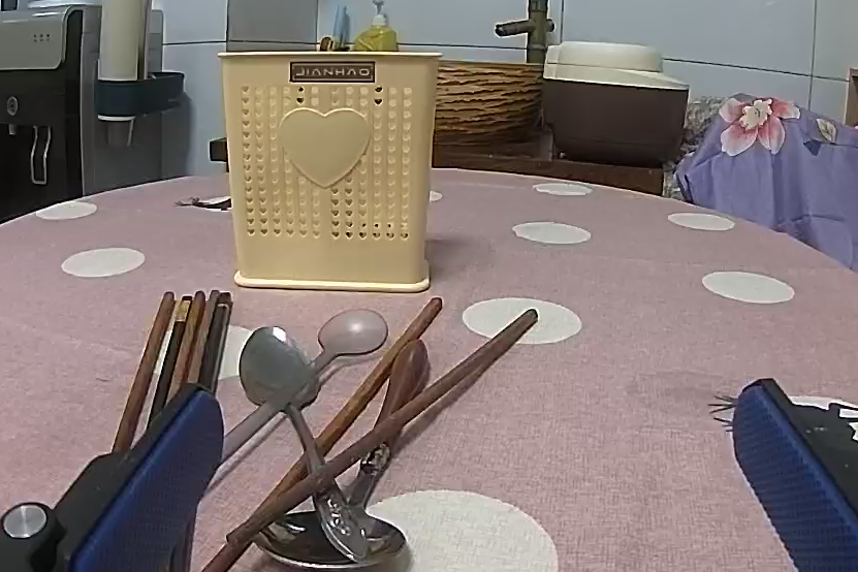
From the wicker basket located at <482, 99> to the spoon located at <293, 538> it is 921 mm.
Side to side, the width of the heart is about 55 mm.
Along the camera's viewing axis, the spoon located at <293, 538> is 173 mm out.
